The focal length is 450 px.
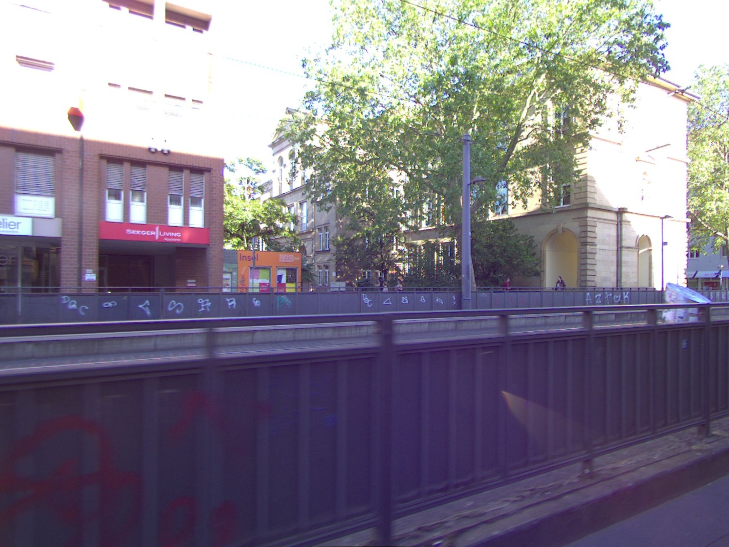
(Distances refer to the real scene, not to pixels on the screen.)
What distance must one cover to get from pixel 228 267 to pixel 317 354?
17047 millimetres

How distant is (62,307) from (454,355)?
8841 millimetres

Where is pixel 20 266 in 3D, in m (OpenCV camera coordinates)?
(-15.08, -0.28, 19.94)

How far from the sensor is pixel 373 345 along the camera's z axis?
9.87 metres

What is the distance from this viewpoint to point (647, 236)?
3241 centimetres

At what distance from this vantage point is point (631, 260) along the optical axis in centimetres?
3138

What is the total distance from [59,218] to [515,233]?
2701cm

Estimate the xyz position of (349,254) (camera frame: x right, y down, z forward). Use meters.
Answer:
(-1.26, -1.56, 37.61)

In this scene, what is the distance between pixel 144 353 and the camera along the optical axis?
864 centimetres

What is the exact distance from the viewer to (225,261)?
2432cm

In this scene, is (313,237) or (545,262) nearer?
(545,262)

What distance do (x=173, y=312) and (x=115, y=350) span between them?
8.90 feet

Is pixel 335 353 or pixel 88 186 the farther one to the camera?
pixel 88 186

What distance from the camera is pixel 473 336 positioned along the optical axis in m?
11.5

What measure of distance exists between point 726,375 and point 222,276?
23.3 m

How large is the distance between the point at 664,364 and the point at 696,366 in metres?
0.48

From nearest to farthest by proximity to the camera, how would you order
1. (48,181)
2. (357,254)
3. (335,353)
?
1. (335,353)
2. (48,181)
3. (357,254)

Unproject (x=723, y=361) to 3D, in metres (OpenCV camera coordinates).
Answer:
(2.87, 0.67, 3.53)

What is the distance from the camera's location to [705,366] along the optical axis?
11.0 feet

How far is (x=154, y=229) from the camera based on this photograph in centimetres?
1976

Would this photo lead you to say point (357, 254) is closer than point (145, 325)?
No

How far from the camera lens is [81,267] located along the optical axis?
18.3 meters

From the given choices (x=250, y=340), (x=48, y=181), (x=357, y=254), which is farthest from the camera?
(x=357, y=254)
